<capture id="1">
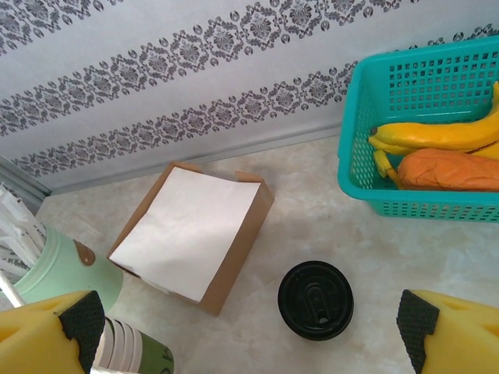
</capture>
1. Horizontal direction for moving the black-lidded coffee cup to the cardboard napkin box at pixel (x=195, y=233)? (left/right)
Left.
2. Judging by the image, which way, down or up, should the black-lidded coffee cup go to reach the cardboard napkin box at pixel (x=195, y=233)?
Up.
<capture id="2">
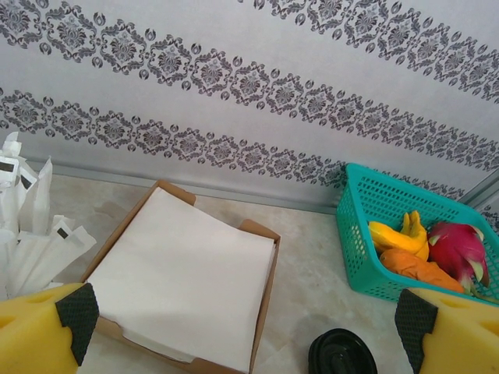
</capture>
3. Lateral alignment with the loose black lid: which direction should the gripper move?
Right.
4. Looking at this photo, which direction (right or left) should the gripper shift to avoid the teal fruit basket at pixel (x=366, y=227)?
Left.
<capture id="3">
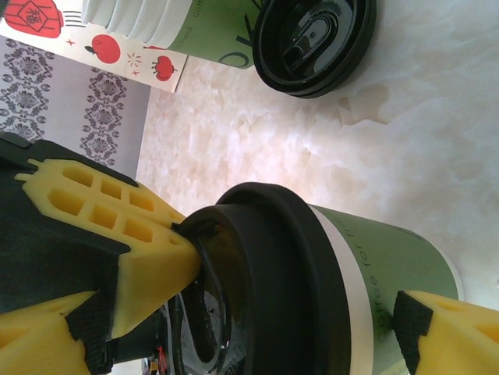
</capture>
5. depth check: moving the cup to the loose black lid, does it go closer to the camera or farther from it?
Farther.
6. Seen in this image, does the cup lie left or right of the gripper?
Right.
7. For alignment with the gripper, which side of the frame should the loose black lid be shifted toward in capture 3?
Left.
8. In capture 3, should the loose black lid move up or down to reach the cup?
Down.
